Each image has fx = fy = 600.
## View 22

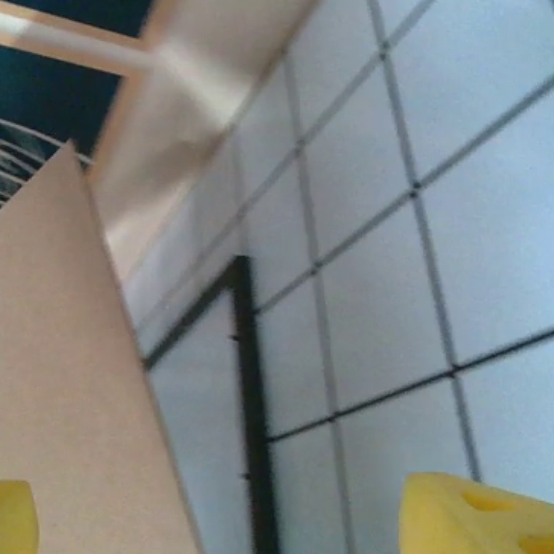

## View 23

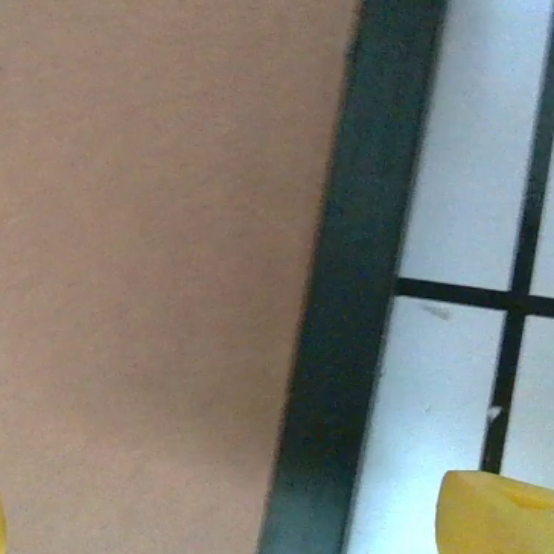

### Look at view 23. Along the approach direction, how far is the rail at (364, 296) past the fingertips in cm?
about 3.5 centimeters

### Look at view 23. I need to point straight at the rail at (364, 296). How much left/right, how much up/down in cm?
right 2.9 centimeters / up 1.9 centimeters

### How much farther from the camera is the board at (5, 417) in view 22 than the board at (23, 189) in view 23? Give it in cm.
15.3 centimeters

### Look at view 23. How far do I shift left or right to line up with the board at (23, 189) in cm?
left 4.9 centimeters

